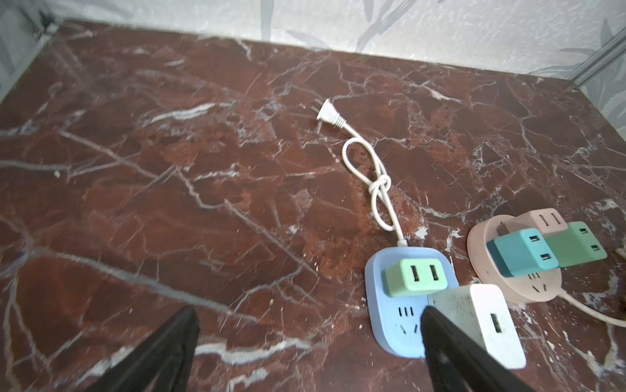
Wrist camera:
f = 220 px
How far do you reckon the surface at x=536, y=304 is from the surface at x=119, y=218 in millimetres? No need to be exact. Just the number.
514
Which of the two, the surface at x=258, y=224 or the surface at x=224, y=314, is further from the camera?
surface at x=258, y=224
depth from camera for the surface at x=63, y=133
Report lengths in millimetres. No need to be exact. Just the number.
280
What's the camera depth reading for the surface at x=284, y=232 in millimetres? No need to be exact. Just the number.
268
